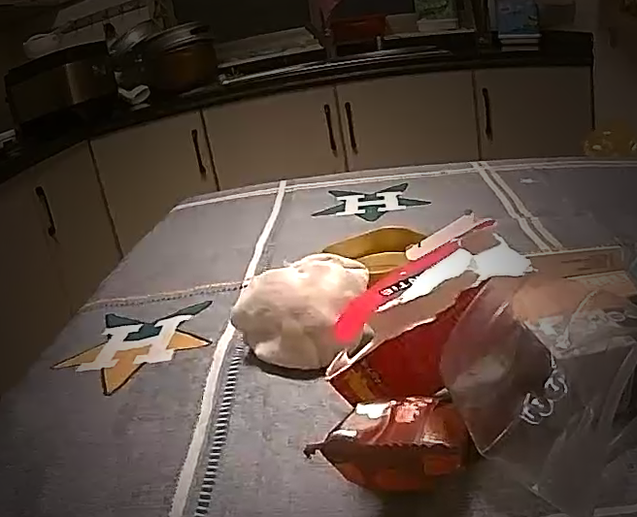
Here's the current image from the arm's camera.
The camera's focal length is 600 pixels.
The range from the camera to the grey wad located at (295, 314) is 27.8 centimeters.
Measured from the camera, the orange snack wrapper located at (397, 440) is 17.5 centimeters away.
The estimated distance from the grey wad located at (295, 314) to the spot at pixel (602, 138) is 94.6 centimeters.
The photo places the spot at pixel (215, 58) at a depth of 197.4 centimeters.
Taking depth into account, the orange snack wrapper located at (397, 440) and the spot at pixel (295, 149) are 151.2 centimeters apart.
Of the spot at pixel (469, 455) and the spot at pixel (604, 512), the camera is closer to the spot at pixel (604, 512).
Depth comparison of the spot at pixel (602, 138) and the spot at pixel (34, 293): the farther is the spot at pixel (34, 293).
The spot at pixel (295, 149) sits 164.2 centimeters from the camera.
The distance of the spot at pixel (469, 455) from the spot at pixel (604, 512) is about 5.8 centimeters.
